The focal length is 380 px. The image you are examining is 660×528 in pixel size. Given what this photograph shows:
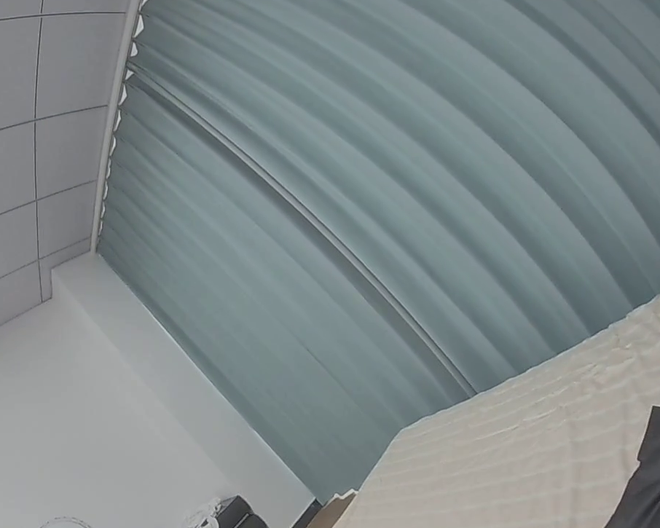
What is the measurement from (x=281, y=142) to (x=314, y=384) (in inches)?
53.62

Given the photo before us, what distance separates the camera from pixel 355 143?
1647 mm

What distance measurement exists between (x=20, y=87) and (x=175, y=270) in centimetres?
151.7

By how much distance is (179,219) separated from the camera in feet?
7.631

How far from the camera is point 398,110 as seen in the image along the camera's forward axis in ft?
4.991

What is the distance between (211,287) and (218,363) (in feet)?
2.096

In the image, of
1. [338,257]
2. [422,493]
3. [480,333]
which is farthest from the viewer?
[338,257]

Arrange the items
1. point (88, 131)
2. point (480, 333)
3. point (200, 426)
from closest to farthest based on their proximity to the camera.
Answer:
point (480, 333)
point (88, 131)
point (200, 426)

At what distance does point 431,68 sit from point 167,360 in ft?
8.282

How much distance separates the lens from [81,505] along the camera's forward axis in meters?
1.868

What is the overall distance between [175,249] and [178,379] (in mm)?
1018

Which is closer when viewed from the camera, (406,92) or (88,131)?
(406,92)

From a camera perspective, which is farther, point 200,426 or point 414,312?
point 200,426

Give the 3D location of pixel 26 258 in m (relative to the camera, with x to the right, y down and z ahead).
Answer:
(-2.242, -0.176, 2.293)

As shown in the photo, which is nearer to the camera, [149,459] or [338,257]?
[338,257]

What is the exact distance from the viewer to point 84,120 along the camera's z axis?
2.068 meters

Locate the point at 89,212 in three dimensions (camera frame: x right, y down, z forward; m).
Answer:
(-1.847, -0.510, 2.655)

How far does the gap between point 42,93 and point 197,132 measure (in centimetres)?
91.1

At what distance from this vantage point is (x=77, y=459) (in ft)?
6.755

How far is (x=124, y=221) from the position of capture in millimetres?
2631

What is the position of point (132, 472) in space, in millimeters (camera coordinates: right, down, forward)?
(-1420, 1511, 2217)

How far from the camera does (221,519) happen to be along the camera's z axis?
6.948ft

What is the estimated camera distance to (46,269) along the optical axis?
8.457 ft
